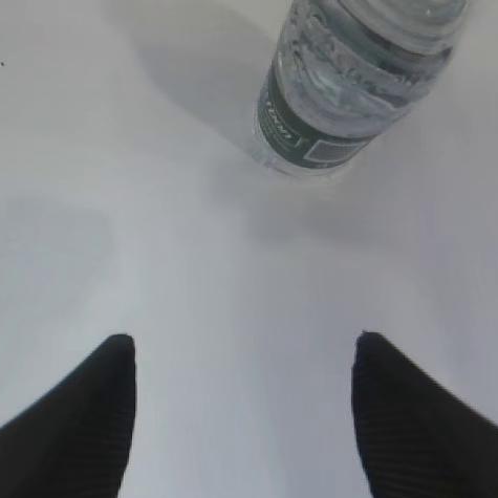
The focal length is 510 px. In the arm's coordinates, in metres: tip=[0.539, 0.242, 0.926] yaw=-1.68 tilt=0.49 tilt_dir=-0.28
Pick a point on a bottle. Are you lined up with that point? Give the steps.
Bottle: pixel (354, 62)
Spot straight below the gripper: (215, 329)
Error right in the image: about 0.035 m
Error up in the image: about 0.089 m
Image right, in the arm's axes = (cos(yaw), sin(yaw)) = (cos(-1.68), sin(-1.68)) = (-0.109, -0.994)
Image up, in the arm's axes = (-sin(yaw), cos(yaw)) = (0.994, -0.109)
Move = error right * image right + error up * image up = 0.035 * (-0.109, -0.994) + 0.089 * (0.994, -0.109) = (0.085, -0.044) m
Goal = tip + move = (0.539, 0.242) + (0.085, -0.044) = (0.624, 0.198) m
Distance to move = sqrt(0.085^2 + (-0.044)^2) = 0.096 m
Lined up (within 0.02 m)? 0.096 >= 0.02, so no
